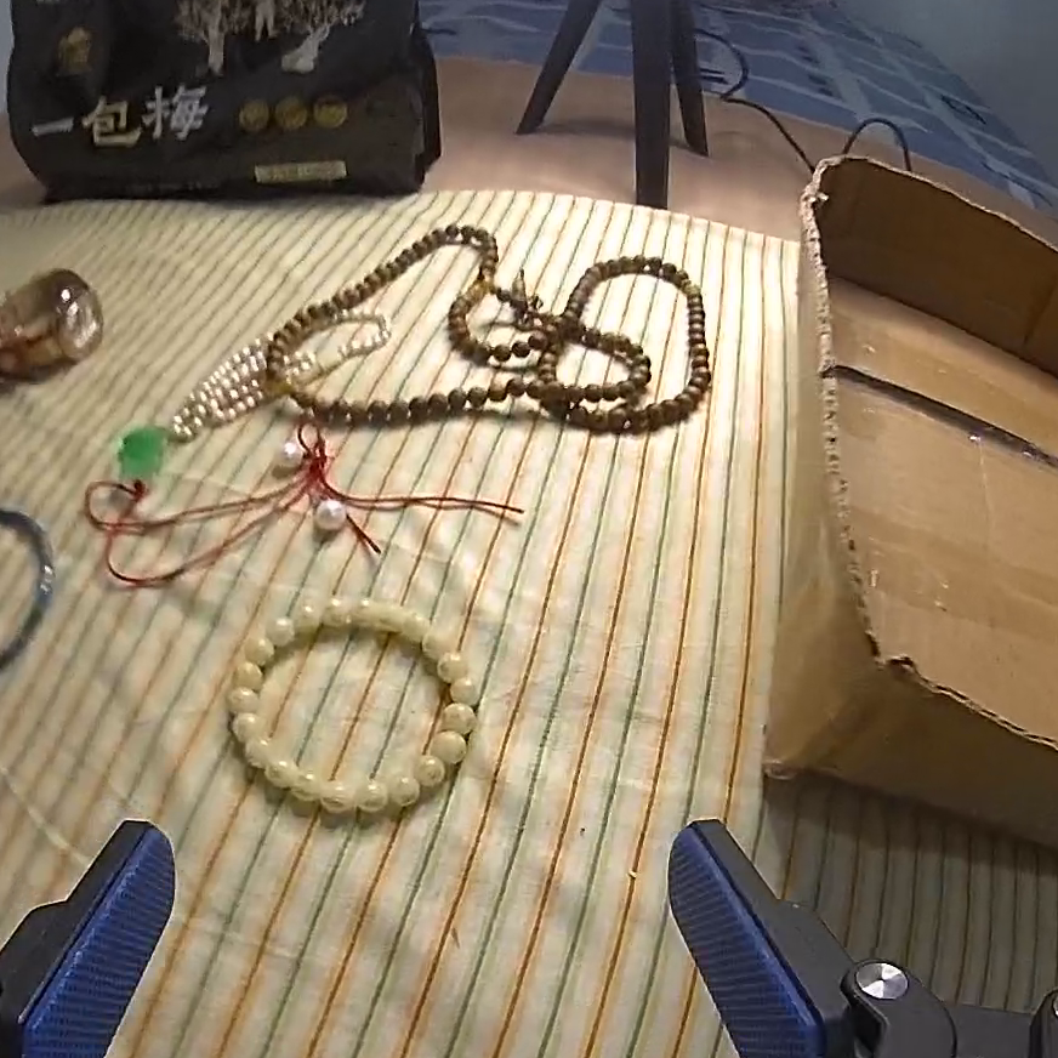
With the cardboard box at pixel (1027, 618) as the fixed target, is the green pendant moved down or up in the image? Format: JSON -> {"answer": "down"}
Versus the jewelry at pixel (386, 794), is the green pendant further right or further left in the image? Format: JSON -> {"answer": "left"}
Is the jewelry narrow enough to fit between gripper fingers that open to 0.1 m? Format: JSON -> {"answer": true}
